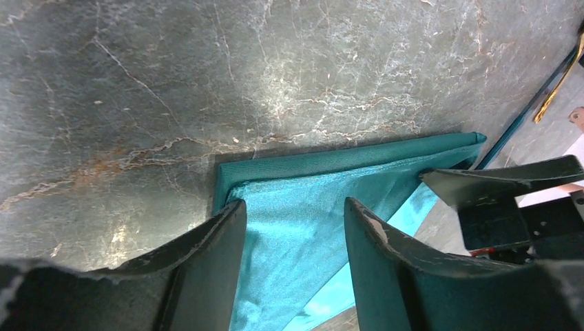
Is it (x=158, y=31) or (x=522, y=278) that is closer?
(x=522, y=278)

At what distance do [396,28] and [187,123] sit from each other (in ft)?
0.35

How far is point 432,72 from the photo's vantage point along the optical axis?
7.10 inches

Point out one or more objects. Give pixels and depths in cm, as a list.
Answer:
- slim blue stick (510, 129): 32.5 cm
- gold utensil (559, 86): 32.9 cm

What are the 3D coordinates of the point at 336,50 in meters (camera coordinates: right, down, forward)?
(0.017, -0.051, 0.130)

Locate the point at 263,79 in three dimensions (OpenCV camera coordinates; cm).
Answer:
(-1.3, -3.4, 11.8)

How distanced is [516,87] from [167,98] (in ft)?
0.99

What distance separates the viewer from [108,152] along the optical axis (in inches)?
3.96

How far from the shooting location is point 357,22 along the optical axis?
127 millimetres

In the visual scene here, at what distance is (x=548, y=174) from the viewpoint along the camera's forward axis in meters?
0.24

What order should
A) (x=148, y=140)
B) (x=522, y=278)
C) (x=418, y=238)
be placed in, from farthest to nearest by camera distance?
1. (x=418, y=238)
2. (x=148, y=140)
3. (x=522, y=278)

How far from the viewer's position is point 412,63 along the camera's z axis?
165 mm

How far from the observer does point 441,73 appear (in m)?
0.19

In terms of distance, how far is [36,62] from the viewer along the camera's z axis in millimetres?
77

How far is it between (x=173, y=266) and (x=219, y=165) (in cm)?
6.6

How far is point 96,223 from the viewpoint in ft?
0.37

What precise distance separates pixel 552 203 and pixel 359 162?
193 mm

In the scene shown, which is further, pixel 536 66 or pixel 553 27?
pixel 536 66
